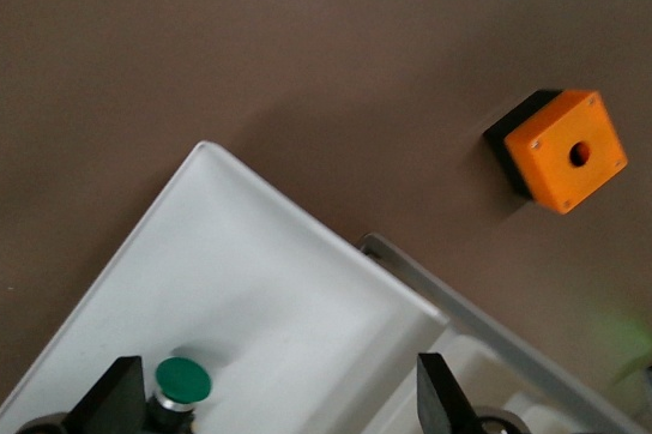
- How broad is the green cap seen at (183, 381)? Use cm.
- 3.4 cm
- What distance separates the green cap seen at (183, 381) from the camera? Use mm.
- 299 mm
